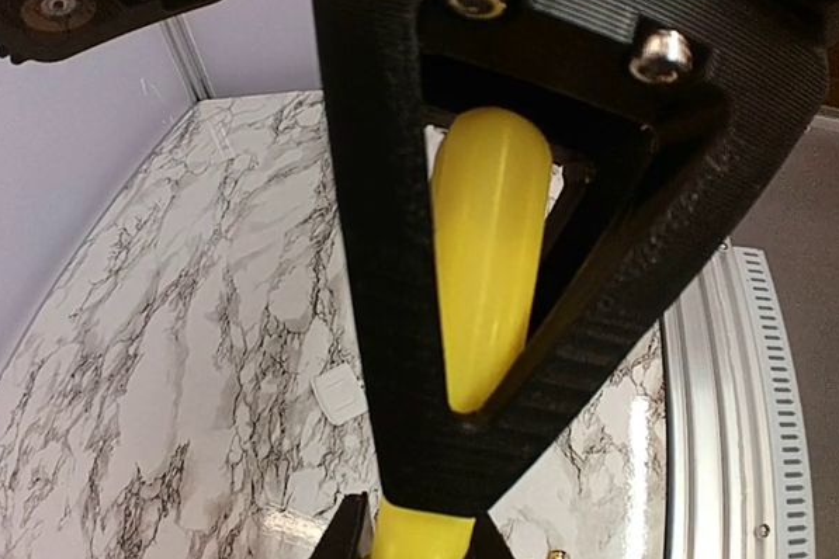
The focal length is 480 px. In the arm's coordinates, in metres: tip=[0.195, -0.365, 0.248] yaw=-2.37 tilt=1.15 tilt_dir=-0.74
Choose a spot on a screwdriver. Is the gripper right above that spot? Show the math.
Screwdriver: pixel (489, 257)
Going straight down, the gripper lands at: (411, 513)
Gap right in the image: about 0.018 m
Gap up in the image: about 0.016 m
Image right, in the arm's axes = (cos(yaw), sin(yaw)) = (cos(-2.37), sin(-2.37)) = (-0.717, -0.697)
Image up, in the arm's axes = (-sin(yaw), cos(yaw)) = (0.697, -0.717)
Move = gap right * image right + gap up * image up = 0.018 * (-0.717, -0.697) + 0.016 * (0.697, -0.717) = (-0.002, -0.024) m
Target = tip + move = (0.195, -0.365) + (-0.002, -0.024) = (0.193, -0.389) m
Distance to move = sqrt((-0.002)^2 + (-0.024)^2) = 0.024 m
Lined up (within 0.02 m)? 0.024 >= 0.02, so no
